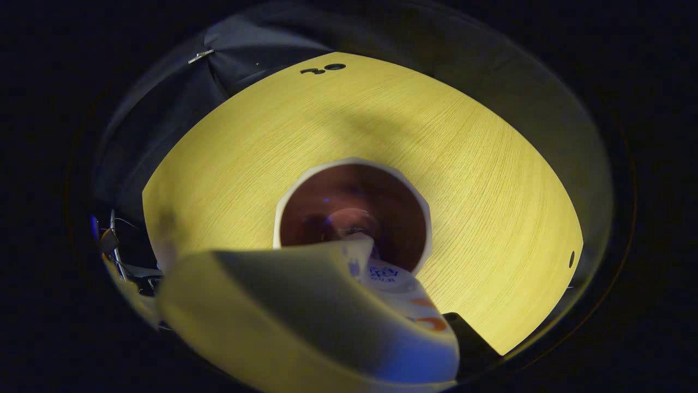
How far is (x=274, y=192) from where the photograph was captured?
202 millimetres

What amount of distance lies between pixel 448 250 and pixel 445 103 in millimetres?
284

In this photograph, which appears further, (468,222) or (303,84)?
(303,84)

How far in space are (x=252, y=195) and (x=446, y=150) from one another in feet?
0.870

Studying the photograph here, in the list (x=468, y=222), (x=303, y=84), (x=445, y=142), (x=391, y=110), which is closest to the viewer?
(x=468, y=222)

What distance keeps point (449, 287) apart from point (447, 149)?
0.199 m

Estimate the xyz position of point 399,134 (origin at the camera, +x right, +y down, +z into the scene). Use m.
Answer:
(0.068, -0.105, 0.220)

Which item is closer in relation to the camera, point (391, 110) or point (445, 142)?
point (445, 142)

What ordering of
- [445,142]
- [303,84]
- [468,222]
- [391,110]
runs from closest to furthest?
1. [468,222]
2. [445,142]
3. [391,110]
4. [303,84]

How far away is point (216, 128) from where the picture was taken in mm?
256

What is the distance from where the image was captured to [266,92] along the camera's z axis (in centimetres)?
28.2

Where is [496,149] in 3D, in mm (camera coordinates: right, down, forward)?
(246, -100, 207)

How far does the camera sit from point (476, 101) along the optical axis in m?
0.248

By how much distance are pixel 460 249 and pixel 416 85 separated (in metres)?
0.338

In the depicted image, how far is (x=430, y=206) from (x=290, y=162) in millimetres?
180

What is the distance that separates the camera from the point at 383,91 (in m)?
0.255

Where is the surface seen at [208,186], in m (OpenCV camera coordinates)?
(-0.219, -0.027, 0.211)

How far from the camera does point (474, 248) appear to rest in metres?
0.165

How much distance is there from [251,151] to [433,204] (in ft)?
0.850

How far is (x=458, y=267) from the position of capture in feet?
0.525

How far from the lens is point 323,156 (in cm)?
21.4

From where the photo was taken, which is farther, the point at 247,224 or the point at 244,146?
the point at 244,146

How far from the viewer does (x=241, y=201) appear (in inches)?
7.91
